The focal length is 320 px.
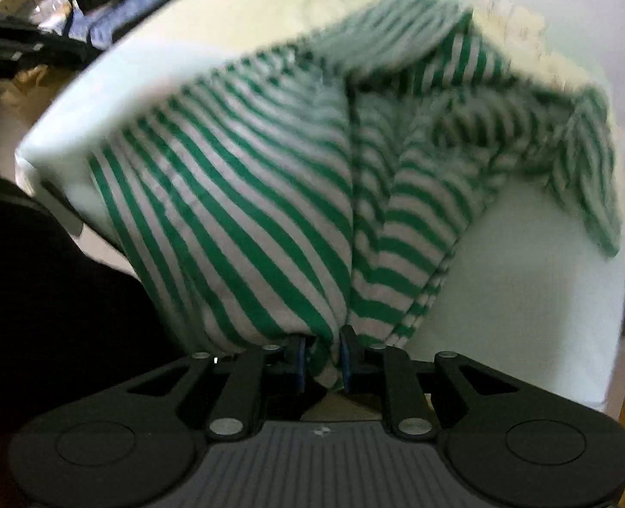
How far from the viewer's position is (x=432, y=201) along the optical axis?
0.695 feet

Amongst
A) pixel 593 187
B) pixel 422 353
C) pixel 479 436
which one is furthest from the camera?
pixel 593 187

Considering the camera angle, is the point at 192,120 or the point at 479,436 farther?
the point at 192,120

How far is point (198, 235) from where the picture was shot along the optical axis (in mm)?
201

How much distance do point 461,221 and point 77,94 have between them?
1.614ft

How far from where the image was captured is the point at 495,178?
0.238 metres

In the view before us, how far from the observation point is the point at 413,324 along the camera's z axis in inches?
7.76

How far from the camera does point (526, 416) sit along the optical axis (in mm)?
51

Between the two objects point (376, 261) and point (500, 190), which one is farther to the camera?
point (500, 190)

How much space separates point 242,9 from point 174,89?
0.632 ft

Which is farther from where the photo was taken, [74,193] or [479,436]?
[74,193]

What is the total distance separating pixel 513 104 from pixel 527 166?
0.060 m

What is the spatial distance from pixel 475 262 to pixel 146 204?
0.252m

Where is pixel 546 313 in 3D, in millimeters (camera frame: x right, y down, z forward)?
(185, 47, 203)

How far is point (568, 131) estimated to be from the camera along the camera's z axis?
0.229m

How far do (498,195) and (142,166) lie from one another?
305 millimetres

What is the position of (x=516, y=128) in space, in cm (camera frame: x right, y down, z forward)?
(18.1, -11.3, 23.1)

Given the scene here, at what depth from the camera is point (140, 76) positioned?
0.314 meters

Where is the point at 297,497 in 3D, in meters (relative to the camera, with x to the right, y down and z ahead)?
(-0.003, 0.038, 0.040)

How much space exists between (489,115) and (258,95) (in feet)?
0.681

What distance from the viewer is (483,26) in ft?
1.136

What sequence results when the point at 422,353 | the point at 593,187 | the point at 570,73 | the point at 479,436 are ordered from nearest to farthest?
the point at 479,436 → the point at 422,353 → the point at 593,187 → the point at 570,73

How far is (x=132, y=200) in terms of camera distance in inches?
8.90
